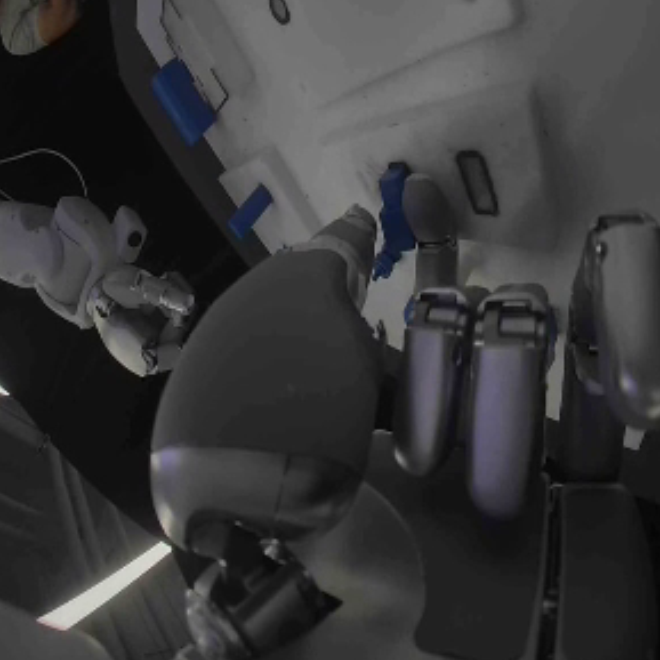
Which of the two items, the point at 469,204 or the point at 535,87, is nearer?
the point at 535,87

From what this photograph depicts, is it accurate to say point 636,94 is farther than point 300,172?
No

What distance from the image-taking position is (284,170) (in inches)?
8.50

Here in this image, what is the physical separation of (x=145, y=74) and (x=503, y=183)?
0.47 m

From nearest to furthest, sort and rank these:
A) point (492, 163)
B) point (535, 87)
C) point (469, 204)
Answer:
point (535, 87) < point (492, 163) < point (469, 204)

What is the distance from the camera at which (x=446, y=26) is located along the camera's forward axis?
6.3 centimetres

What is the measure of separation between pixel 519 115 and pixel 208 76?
17.9cm

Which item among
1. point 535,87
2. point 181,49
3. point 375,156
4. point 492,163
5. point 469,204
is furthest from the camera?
point 181,49

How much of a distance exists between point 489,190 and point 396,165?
0.04 meters

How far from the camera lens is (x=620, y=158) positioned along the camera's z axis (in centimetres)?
5.6

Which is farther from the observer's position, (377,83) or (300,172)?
(300,172)

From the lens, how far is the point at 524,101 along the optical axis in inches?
2.48

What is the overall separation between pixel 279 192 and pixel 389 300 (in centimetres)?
11.1

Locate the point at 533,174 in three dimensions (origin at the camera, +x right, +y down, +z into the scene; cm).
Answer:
(6.2, -3.7, 7.6)

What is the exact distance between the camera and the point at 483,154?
0.277ft

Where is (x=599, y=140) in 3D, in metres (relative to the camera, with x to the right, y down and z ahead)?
(0.075, -0.040, 0.057)

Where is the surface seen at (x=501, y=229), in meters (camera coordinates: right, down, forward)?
(0.064, -0.029, 0.102)

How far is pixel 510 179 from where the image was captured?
0.08m

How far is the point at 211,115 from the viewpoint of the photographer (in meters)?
0.24

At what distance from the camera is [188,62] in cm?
17.8

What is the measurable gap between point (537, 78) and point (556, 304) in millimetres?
87

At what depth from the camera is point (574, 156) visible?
0.07 m
